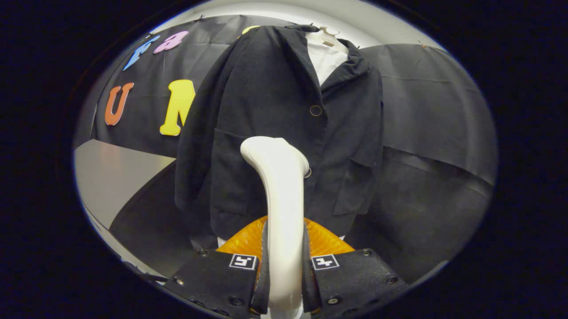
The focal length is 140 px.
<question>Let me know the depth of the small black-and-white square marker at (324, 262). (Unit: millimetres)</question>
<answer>56 millimetres.</answer>
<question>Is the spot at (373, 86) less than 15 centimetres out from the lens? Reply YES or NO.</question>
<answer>NO.</answer>
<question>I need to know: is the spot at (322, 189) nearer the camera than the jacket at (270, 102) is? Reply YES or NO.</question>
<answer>NO.</answer>
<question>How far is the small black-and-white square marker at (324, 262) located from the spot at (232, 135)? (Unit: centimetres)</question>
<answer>22.5 centimetres.</answer>
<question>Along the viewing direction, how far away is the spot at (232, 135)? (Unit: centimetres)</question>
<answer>21.8 centimetres.</answer>
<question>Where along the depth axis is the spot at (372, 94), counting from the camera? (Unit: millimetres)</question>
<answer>256 millimetres.</answer>
